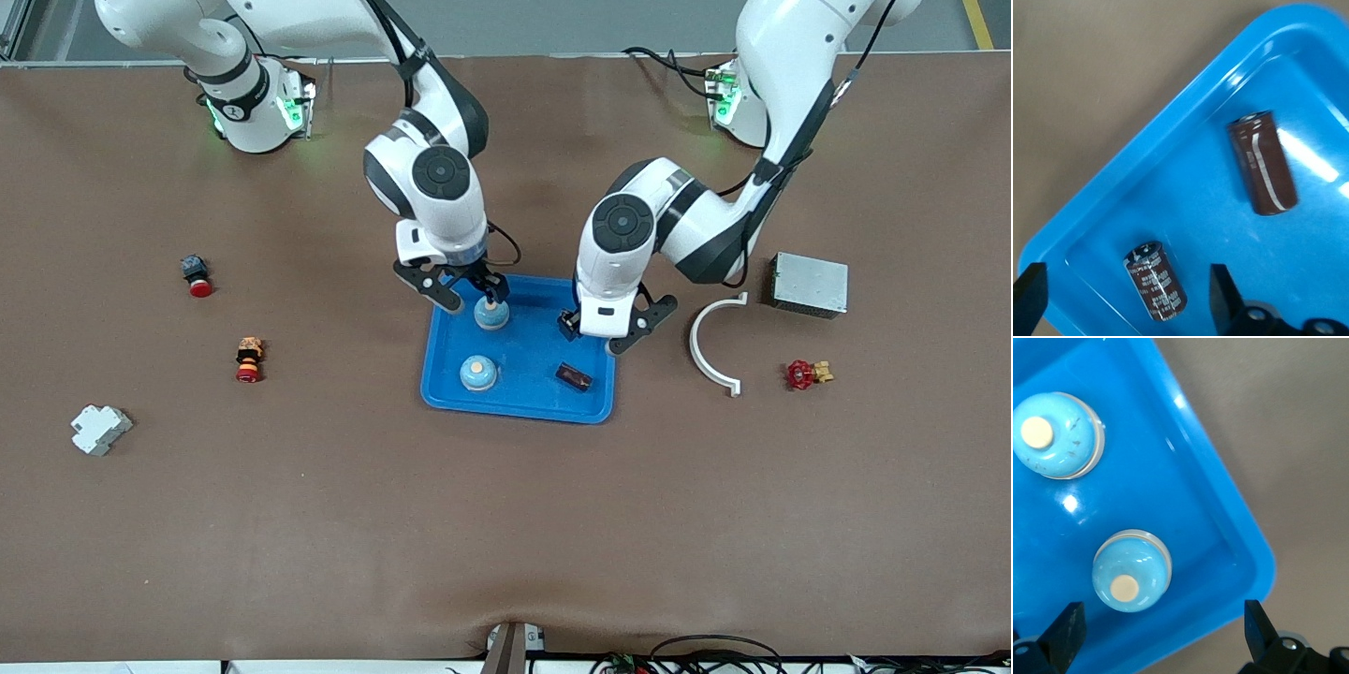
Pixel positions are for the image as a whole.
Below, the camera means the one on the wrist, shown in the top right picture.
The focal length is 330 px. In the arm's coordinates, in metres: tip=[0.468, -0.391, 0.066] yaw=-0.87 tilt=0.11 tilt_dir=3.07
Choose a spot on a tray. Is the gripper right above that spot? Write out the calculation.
Tray: at (1330, 234)
Going straight down, the gripper lands at: (1141, 230)
Error right in the picture ≈ 0.134 m
Error up in the picture ≈ -0.003 m
Picture right, in the arm's axes = (cos(yaw), sin(yaw)) = (cos(-0.87), sin(-0.87)) = (0.645, -0.764)
Picture up, in the arm's axes = (-sin(yaw), cos(yaw)) = (0.764, 0.645)
Move = error right × picture right + error up × picture up = 0.134 × (0.645, -0.764) + (-0.003) × (0.764, 0.645) = (0.084, -0.104) m
Goal = tip + move = (0.468, -0.391) + (0.084, -0.104) = (0.552, -0.495) m
Distance to move = √(0.084² + (-0.104)²) = 0.134 m
Lined up (within 0.02 m)? 0.134 ≥ 0.02, so no
